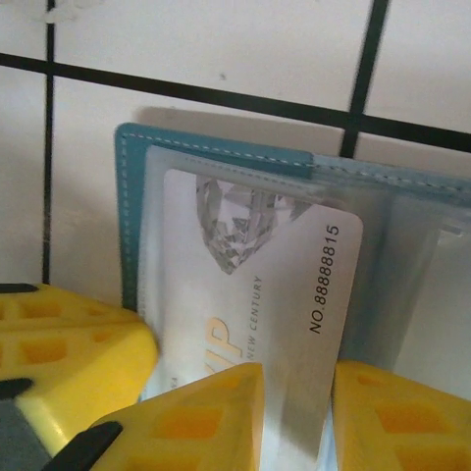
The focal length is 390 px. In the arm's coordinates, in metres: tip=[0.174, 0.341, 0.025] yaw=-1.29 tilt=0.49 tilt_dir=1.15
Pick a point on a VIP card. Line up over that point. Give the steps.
VIP card: at (268, 284)
Going straight down, the gripper lands at: (295, 382)
Offset right in the picture: about -0.005 m
Offset up in the picture: about 0.024 m
Picture right, in the arm's axes = (cos(yaw), sin(yaw)) = (cos(-1.29), sin(-1.29)) = (0.277, -0.961)
Picture up, in the arm's axes = (-sin(yaw), cos(yaw)) = (0.961, 0.277)
Move = offset right * picture right + offset up * picture up = -0.005 * (0.277, -0.961) + 0.024 * (0.961, 0.277) = (0.022, 0.011) m
Goal = tip + move = (0.174, 0.341) + (0.022, 0.011) = (0.196, 0.352) m
Length of the move = sqrt(0.022^2 + 0.011^2) = 0.025 m
Lined up before the move (within 0.02 m)? 0.025 >= 0.02, so no
